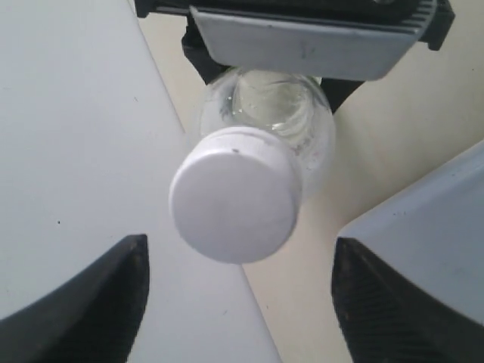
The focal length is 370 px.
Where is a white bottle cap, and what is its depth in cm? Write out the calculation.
Location: (255, 207)
Endpoints: (181, 166), (295, 223)
Size in pixels = sqrt((295 - 181)^2 + (223 - 166)^2) = 127 px
True size ≈ 3.6 cm
Distance = focal length * true size / size in pixels = 370 * 3.6 / 127 = 10.5 cm
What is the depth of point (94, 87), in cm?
36.3
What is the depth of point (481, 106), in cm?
24.3
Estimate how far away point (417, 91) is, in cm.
26.4
